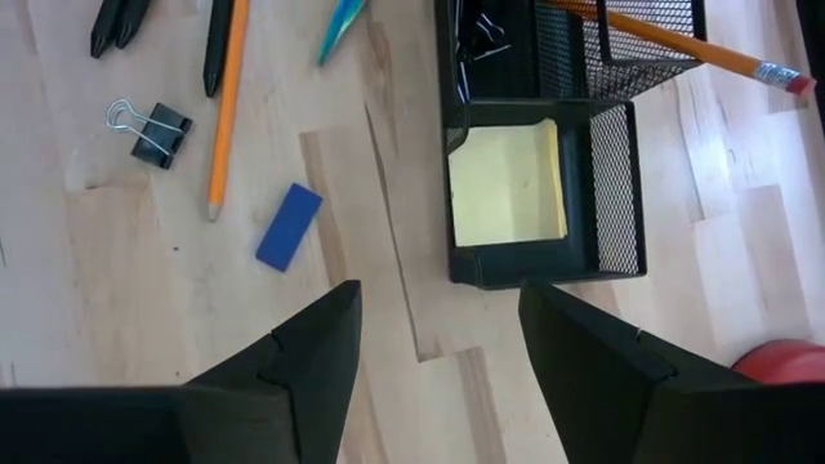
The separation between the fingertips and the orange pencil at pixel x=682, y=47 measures 7.1 in.
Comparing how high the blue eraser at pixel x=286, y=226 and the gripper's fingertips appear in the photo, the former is higher.
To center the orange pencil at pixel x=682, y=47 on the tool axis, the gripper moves 4.6 in right and 2.7 in up.
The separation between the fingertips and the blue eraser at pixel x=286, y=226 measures 6.4 in.
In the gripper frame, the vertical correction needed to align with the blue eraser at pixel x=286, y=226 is 1.1 in down.
